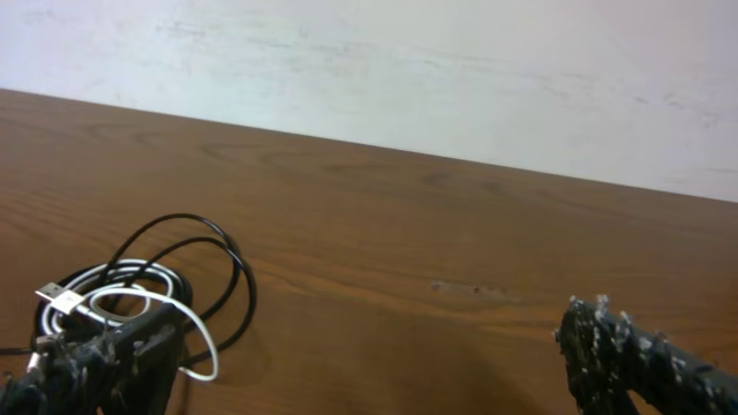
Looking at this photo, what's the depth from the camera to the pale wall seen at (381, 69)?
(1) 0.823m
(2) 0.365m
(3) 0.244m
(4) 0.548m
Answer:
(4) 0.548m
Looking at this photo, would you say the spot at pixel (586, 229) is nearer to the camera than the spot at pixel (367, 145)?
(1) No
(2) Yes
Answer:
(2) Yes
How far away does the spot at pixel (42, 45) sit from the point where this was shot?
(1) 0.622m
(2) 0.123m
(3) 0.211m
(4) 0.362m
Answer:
(1) 0.622m
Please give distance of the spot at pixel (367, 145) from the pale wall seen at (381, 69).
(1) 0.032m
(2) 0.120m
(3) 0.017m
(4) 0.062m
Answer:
(2) 0.120m
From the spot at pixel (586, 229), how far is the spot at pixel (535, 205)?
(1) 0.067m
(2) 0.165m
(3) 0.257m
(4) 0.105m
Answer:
(1) 0.067m
